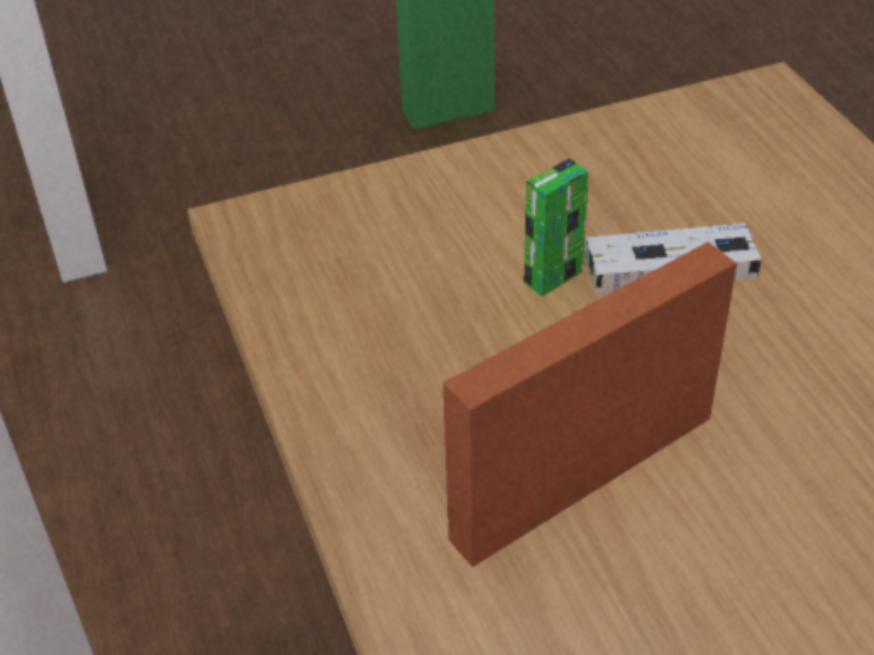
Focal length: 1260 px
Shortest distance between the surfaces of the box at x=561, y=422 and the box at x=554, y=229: 17 centimeters
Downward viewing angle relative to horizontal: 44°
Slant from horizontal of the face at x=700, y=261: 0°
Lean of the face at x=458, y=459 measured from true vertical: 0°
